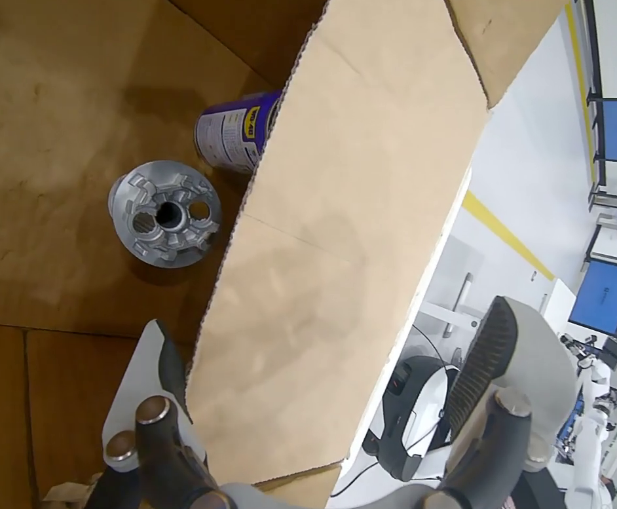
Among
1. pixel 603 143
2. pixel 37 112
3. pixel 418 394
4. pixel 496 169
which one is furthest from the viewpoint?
pixel 603 143

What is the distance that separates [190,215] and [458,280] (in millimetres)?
1935

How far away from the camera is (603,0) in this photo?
189.5 centimetres

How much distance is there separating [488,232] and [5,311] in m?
2.266

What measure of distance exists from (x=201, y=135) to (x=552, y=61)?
279.8cm

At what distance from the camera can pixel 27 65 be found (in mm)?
183

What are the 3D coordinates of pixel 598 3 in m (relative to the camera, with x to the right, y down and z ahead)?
(1.922, -1.701, 1.931)

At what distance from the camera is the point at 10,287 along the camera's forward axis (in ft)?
0.660

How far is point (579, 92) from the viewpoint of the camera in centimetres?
254.7

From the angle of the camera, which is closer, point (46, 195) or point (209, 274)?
point (46, 195)

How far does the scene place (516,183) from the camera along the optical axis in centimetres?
214.4

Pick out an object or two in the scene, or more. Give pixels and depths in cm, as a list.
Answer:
- box (29, 73): 18.4 cm

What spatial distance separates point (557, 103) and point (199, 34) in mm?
3007

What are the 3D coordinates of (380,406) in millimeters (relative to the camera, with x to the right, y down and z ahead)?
(357, 804, 1558)

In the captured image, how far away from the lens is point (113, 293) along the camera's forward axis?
23.9 centimetres

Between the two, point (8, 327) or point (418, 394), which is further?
point (418, 394)

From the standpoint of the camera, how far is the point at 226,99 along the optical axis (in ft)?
0.837

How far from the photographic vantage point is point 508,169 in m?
2.001
